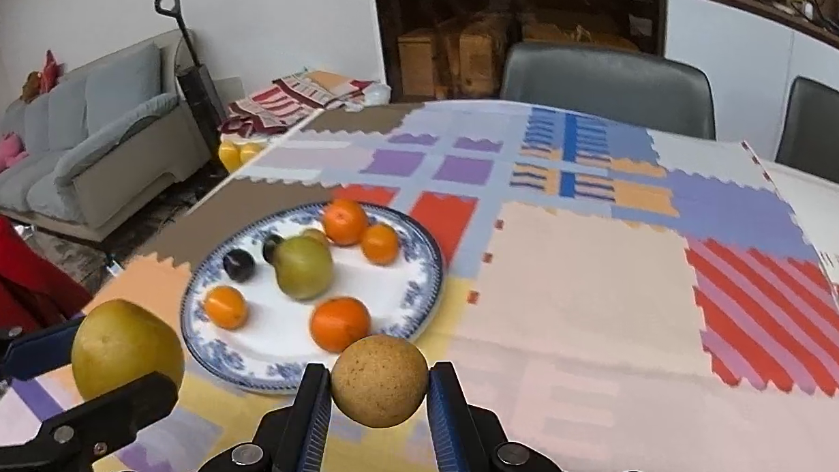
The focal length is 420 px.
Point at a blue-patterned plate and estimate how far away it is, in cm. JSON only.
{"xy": [264, 357], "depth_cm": 28.2}
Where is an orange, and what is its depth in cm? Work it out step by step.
Location: (339, 323)
Endpoints: (312, 339), (364, 306)
Size in pixels = sqrt((364 - 312)**2 + (339 - 306)**2) = 62 px
Actual size ~ 4.0 cm
Distance from the camera = focal length * actual size / size in pixels = 420 * 4.0 / 62 = 27.1 cm
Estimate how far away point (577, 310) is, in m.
0.286
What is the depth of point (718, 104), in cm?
77.0
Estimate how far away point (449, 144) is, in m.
0.525
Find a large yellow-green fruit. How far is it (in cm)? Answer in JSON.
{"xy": [120, 342], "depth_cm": 13.1}
